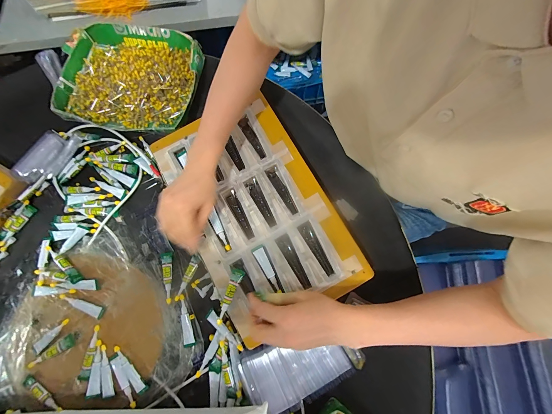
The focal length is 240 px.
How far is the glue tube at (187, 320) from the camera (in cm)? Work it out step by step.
Opposite edges: (184, 295), (190, 347)
Real size ≈ 8.7 cm
Size in the image = √((190 - 184)² + (347 - 295)²) = 52 px
Depth = focal length × real size / size in the image = 240 × 8.7 / 52 = 40.2 cm
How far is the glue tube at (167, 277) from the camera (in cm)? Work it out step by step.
Opposite edges: (167, 252), (167, 302)
Real size ≈ 8.6 cm
Size in the image = 302 - 252 = 50 px
Depth = focal length × real size / size in the image = 240 × 8.6 / 50 = 41.3 cm
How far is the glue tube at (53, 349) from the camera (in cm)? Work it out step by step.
Opposite edges: (27, 365), (77, 337)
Real size ≈ 9.3 cm
Size in the image = √((77 - 27)² + (365 - 337)²) = 57 px
Depth = focal length × real size / size in the image = 240 × 9.3 / 57 = 39.2 cm
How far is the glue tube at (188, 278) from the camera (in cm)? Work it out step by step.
Opposite edges: (197, 256), (177, 301)
Real size ≈ 8.4 cm
Size in the image = √((197 - 177)² + (301 - 256)²) = 49 px
Depth = focal length × real size / size in the image = 240 × 8.4 / 49 = 41.1 cm
